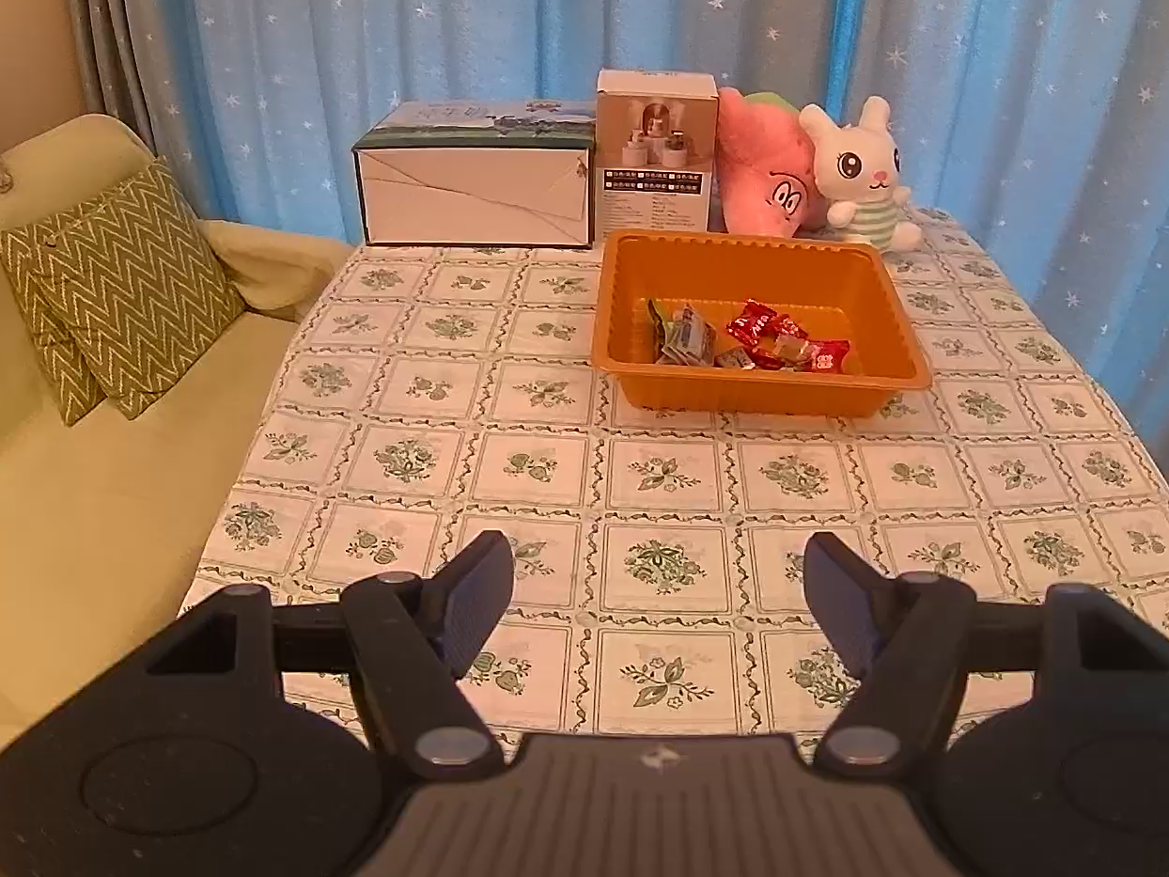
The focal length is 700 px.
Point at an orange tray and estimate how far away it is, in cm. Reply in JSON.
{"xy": [894, 321], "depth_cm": 60.5}
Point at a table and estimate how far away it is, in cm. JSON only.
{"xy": [678, 477], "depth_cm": 53.1}
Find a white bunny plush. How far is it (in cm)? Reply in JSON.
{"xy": [865, 171], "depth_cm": 74.8}
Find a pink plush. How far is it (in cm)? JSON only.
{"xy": [767, 176], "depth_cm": 78.6}
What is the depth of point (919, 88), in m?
0.878
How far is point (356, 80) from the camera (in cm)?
108.7
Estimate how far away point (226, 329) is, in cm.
119.1
